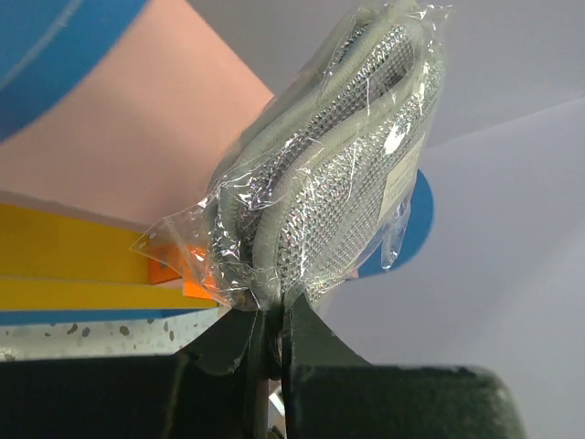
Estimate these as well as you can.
1. From this vantage point, how far off is the spot at pixel (x=92, y=268) (meters)?
around 0.288 meters
2. Depth of the spot at pixel (x=239, y=227) from the viewer (meters)?
around 0.112 meters
3. Estimate the distance that separates the spot at pixel (x=205, y=61) and the spot at pixel (x=239, y=227). Measure in meters.
around 0.214 meters
4. How far back from the lens is the spot at pixel (x=467, y=184) (meters)?
around 0.836 meters
5. Say whether the spot at pixel (x=477, y=81) sits closer to the lens than the spot at pixel (x=205, y=61) does. Answer yes or no.
no
6. How far away does the spot at pixel (x=111, y=377) sit from the point where this was shot (meters)?
around 0.032 meters
